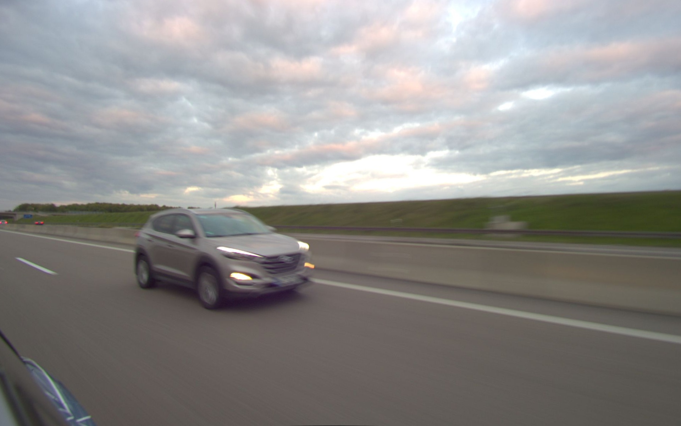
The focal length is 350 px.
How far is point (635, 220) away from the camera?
22.6 meters

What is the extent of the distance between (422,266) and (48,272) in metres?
10.2

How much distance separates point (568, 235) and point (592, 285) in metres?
18.2

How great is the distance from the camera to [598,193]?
30.2 metres

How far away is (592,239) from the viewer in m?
22.7

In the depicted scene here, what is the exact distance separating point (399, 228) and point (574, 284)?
2289 centimetres

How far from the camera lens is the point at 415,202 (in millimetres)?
36826

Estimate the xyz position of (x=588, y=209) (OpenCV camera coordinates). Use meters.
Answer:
(18.05, -0.16, 25.23)

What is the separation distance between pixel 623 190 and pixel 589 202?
2.38 meters

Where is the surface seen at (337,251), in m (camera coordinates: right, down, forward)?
(0.06, 1.01, 9.35)

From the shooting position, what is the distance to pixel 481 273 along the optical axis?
6.82 m

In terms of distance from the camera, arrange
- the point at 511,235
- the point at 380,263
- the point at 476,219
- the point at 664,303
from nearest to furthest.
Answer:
the point at 664,303 < the point at 380,263 < the point at 511,235 < the point at 476,219

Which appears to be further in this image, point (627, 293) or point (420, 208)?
point (420, 208)

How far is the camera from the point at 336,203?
44672 millimetres

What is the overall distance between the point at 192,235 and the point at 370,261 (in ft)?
14.7

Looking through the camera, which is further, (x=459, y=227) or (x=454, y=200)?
(x=454, y=200)

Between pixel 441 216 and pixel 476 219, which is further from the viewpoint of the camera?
pixel 441 216

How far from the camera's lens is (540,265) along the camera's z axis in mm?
6182

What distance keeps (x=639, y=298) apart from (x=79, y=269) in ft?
42.8

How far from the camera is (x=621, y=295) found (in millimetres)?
5340

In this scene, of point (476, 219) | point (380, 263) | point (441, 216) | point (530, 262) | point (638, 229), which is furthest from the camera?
point (441, 216)

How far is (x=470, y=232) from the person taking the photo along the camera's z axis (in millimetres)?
24776

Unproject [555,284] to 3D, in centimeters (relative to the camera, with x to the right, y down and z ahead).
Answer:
(371, 119, 597)
